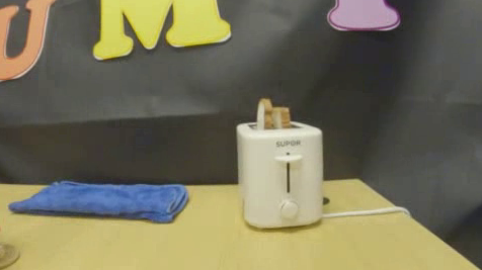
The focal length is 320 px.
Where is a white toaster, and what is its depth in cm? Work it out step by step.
Pixel: (278, 151)
Edges: (238, 176), (322, 174)
Size in the image = √((322 - 238)² + (176 - 174)²) = 84 px
Actual size ≈ 12.6 cm
Distance = focal length × actual size / size in the image = 320 × 12.6 / 84 = 48.0 cm
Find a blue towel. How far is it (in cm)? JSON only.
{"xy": [85, 199], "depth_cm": 60.0}
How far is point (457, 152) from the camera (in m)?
0.52
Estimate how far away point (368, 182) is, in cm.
64.5
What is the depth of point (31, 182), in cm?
86.4
